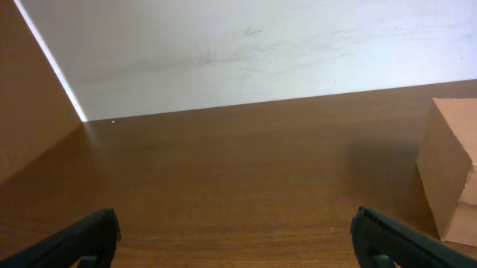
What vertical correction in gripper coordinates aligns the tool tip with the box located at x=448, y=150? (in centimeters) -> down 5.0 centimeters
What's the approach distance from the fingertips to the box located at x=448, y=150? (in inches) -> approximately 5.7 inches
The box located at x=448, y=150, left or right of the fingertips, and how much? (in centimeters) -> right 21.5 centimeters
